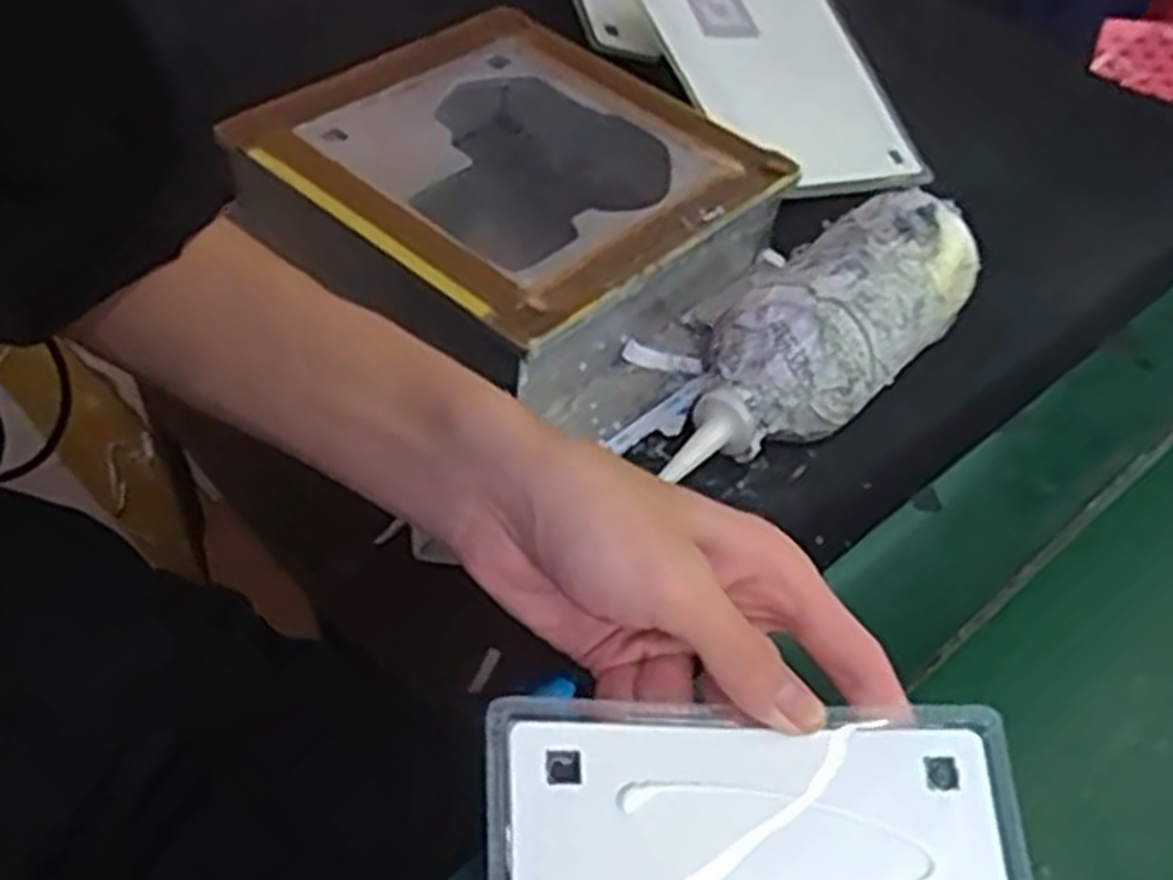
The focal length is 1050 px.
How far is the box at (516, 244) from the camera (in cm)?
52.8
